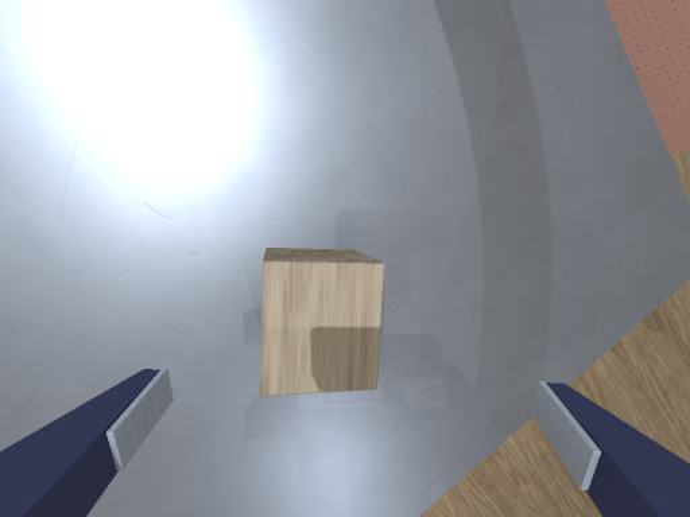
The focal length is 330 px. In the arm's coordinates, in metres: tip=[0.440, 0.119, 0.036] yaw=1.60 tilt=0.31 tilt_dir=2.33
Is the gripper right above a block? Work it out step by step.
Block: pixel (320, 321)
Going straight down, the gripper lands at: (318, 314)
Error right in the picture ≈ 0.001 m
Error up in the picture ≈ -0.003 m
Picture right, in the arm's axes = (cos(yaw), sin(yaw)) = (cos(1.60), sin(1.60)) = (-0.029, 1.000)
Picture up, in the arm's axes = (-sin(yaw), cos(yaw)) = (-1.000, -0.029)
Move = error right * picture right + error up * picture up = 0.001 * (-0.029, 1.000) + (-0.003) * (-1.000, -0.029) = (0.003, 0.001) m
New position = tip + move = (0.440, 0.119) + (0.003, 0.001) = (0.443, 0.120) m
Length of the move = sqrt(0.003^2 + 0.001^2) = 0.003 m
Lined up (within 0.02 m)? 0.003 < 0.02, so yes
